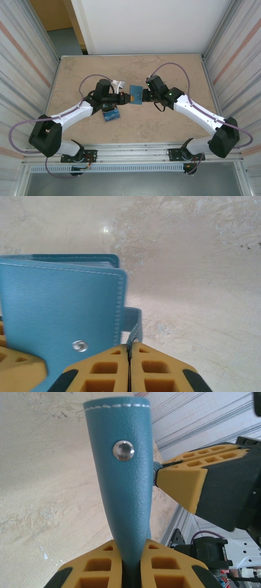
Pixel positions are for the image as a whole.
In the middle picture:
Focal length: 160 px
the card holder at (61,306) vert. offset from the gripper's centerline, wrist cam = 24 mm up
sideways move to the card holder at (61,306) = 40 mm to the left
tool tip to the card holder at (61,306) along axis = 10 mm
